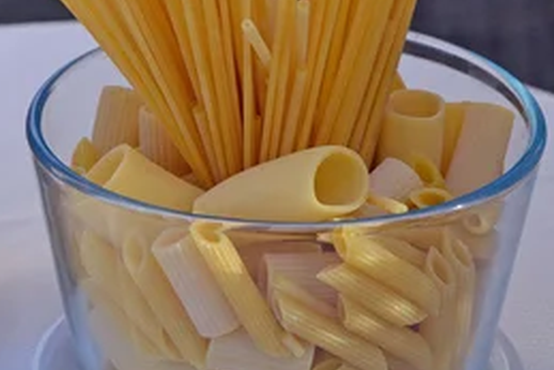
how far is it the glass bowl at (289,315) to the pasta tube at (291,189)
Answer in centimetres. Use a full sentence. The direct distance between the glass bowl at (289,315) and the pasta tube at (291,189) works out to 3.9 centimetres.
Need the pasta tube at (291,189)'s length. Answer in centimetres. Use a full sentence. Measured along its longest side, the pasta tube at (291,189) is about 5.2 centimetres.
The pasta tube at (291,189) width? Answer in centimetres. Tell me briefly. For the pasta tube at (291,189), the width is 1.9 centimetres.
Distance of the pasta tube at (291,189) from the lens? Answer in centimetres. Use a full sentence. The pasta tube at (291,189) lies at roughly 83.0 centimetres from the camera.
